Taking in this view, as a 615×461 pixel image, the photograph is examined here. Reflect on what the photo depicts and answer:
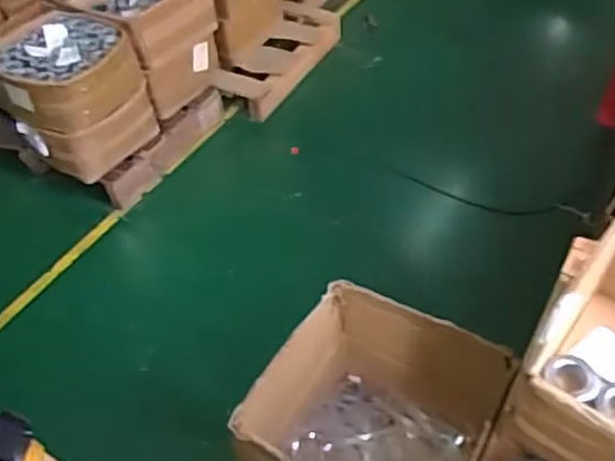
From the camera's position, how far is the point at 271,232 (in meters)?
2.06

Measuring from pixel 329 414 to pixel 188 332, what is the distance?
765 mm

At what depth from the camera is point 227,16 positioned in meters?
2.31

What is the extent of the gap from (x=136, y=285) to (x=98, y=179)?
0.34m

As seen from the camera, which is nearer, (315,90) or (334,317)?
(334,317)

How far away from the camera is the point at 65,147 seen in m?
1.97

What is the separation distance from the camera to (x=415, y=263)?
1.94 meters

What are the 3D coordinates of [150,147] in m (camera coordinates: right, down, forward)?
(-0.497, -0.259, 2.160)

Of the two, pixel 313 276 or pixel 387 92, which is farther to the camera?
pixel 387 92

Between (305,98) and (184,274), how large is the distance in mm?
839

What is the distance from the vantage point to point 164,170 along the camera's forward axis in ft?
7.16

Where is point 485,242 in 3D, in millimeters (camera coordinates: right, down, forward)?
(523, 37, 1937)

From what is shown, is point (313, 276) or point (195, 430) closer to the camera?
point (195, 430)

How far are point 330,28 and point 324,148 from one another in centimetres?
58.4

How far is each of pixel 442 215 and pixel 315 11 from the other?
1076mm

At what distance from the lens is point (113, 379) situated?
168.1 cm

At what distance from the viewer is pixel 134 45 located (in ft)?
6.60

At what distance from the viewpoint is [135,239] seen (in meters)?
2.11

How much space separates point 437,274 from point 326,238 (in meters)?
0.35

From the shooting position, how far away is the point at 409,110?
2.50 metres

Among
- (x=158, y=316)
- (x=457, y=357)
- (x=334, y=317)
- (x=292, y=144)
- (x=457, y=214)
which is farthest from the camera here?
(x=292, y=144)

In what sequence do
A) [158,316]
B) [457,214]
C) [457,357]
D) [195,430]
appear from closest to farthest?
[457,357] → [195,430] → [158,316] → [457,214]

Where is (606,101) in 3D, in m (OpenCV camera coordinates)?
(0.957, -0.408, 2.132)
